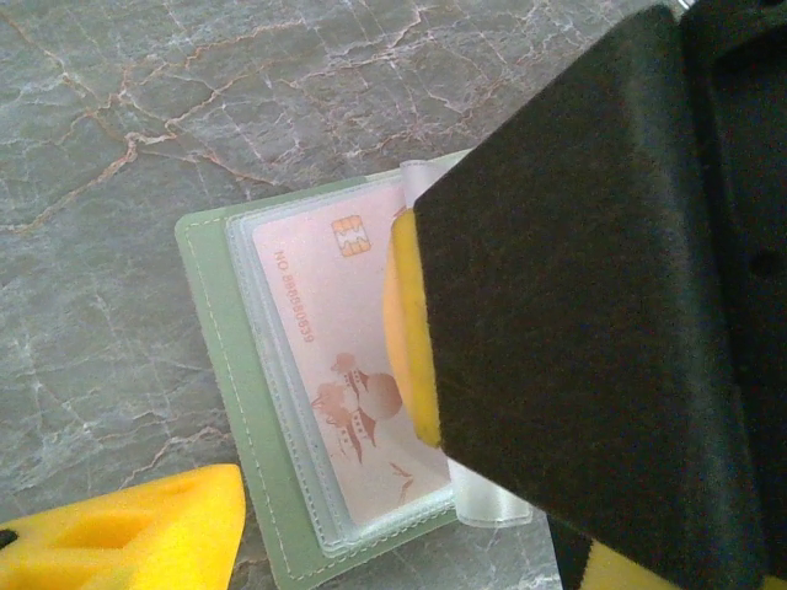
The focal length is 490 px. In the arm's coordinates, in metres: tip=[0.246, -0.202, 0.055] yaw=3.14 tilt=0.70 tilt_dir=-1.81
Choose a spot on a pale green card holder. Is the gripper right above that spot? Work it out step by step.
Pale green card holder: at (301, 566)
Spot straight below the gripper: (367, 456)
Offset right in the picture ≈ -0.017 m
Offset up in the picture ≈ -0.029 m
Picture right, in the arm's axes = (cos(yaw), sin(yaw)) = (cos(3.14), sin(3.14)) = (-1.000, 0.002)
Picture up, in the arm's axes = (-sin(yaw), cos(yaw)) = (-0.002, -1.000)
Move = offset right × picture right + offset up × picture up = -0.017 × (-1.000, 0.002) + (-0.029) × (-0.002, -1.000) = (0.017, 0.029) m
Target = tip + move = (0.246, -0.202) + (0.017, 0.029) = (0.263, -0.173) m
Length of the move = √(0.017² + 0.029²) = 0.034 m
Lined up (within 0.02 m)? 0.034 ≥ 0.02, so no
